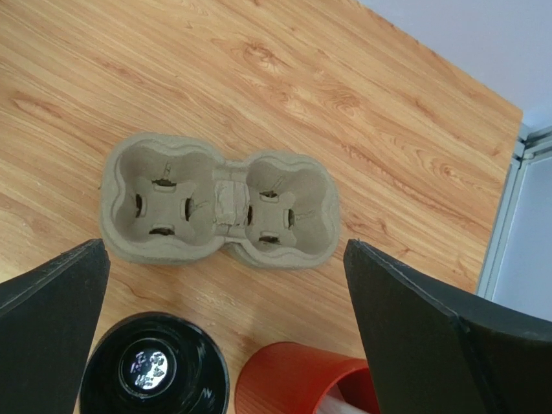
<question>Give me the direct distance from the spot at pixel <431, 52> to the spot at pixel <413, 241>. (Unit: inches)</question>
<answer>about 10.4 in</answer>
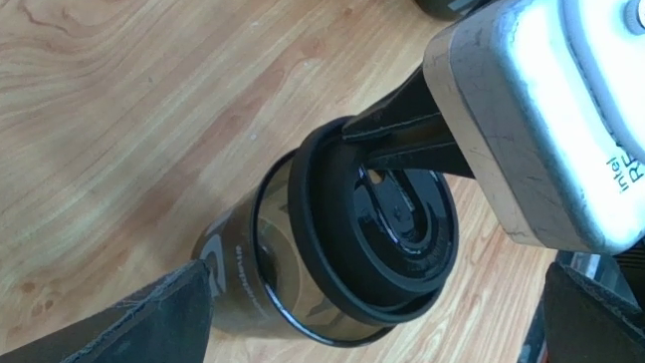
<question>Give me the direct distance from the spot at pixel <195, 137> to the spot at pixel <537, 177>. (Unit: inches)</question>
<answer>about 11.2 in</answer>
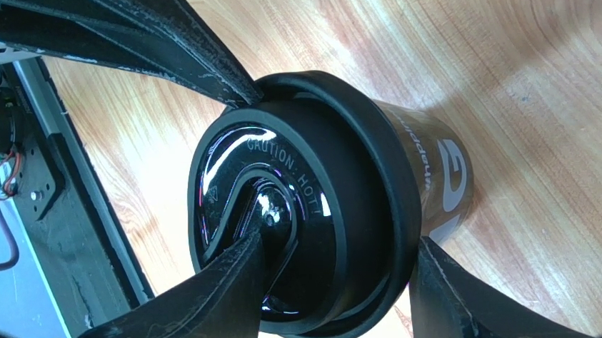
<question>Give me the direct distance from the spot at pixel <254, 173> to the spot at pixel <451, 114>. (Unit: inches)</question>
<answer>about 4.4 in</answer>
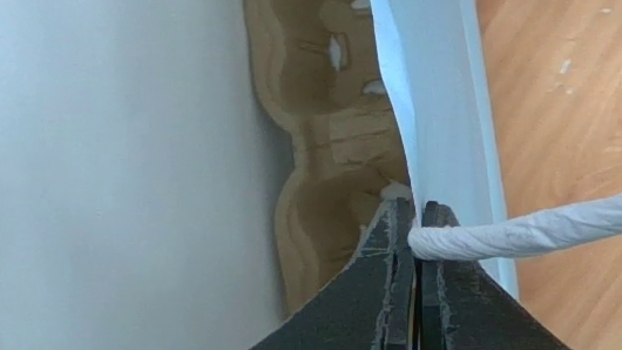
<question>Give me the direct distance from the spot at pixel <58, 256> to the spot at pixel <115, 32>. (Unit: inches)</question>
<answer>about 3.5 in</answer>
